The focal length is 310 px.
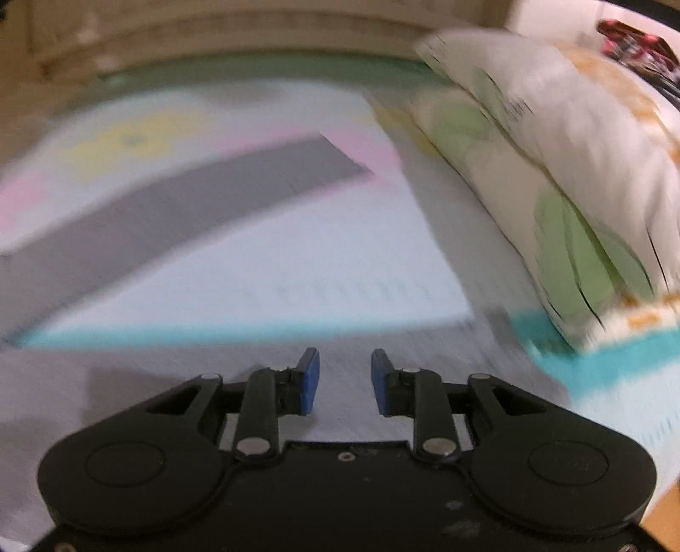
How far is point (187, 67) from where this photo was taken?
0.796m

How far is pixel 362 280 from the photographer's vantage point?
0.306m

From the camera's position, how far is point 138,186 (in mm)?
365

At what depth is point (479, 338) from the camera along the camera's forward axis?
269 mm

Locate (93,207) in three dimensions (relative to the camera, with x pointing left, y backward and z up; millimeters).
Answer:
(363, -328, 103)

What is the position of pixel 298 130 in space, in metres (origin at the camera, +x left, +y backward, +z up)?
(0.090, -0.507, 0.263)

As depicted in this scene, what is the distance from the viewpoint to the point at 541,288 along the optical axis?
0.294 metres

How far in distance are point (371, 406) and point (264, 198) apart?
27.1 cm

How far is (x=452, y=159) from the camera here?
436 millimetres

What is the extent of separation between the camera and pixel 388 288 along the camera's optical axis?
30.3 cm

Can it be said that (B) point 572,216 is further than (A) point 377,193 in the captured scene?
No

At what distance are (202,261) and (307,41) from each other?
102.3cm

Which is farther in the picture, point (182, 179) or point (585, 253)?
point (182, 179)

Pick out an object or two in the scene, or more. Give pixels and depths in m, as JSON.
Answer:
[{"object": "pale printed cloth sheet", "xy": [264, 255], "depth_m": 0.311}, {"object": "white leaf-print fabric pillow", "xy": [565, 170], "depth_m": 0.226}]

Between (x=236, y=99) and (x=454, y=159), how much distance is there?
1.656ft

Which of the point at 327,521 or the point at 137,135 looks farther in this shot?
the point at 137,135

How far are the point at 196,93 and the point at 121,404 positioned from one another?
73.9cm

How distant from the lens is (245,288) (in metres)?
0.282
